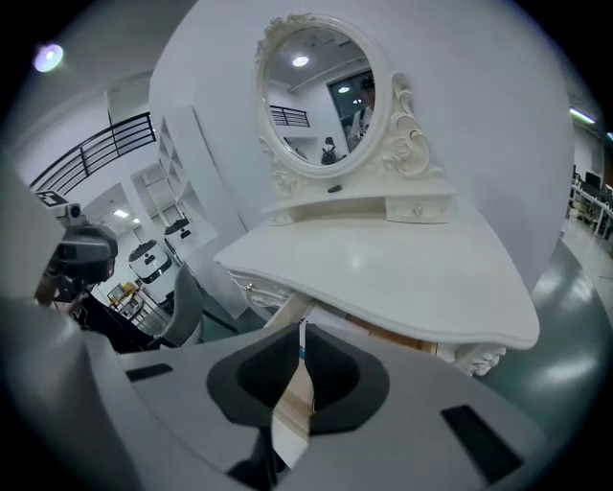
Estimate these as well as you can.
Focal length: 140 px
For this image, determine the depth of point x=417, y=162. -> 31.6 centimetres
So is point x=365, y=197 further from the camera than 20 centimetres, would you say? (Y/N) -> Y
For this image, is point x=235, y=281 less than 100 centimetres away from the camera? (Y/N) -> Y
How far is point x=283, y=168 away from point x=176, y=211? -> 447.3 centimetres
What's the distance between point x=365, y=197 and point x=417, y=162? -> 19.8 centimetres
